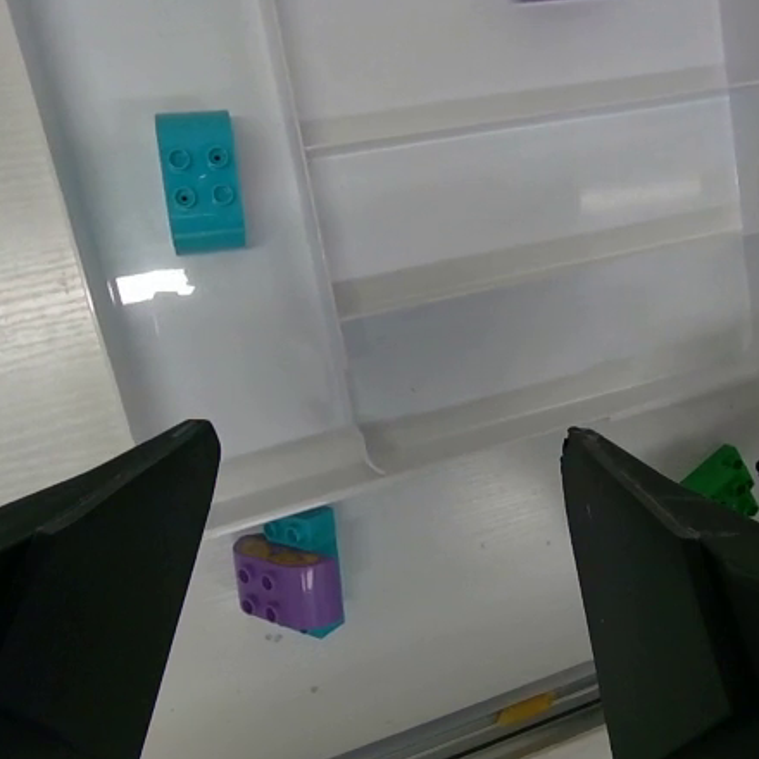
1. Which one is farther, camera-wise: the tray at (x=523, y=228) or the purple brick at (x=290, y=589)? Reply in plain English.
Seen from the camera, of the tray at (x=523, y=228) and the purple brick at (x=290, y=589) the further one is the tray.
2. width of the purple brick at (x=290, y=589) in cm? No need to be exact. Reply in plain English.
The purple brick at (x=290, y=589) has a width of 3cm.
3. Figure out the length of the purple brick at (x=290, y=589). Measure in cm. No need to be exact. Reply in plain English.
Physically, the purple brick at (x=290, y=589) is about 5cm in length.
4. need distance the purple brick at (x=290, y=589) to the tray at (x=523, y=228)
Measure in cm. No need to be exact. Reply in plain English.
Measured in 3D, the distance from the purple brick at (x=290, y=589) to the tray at (x=523, y=228) is 22cm.
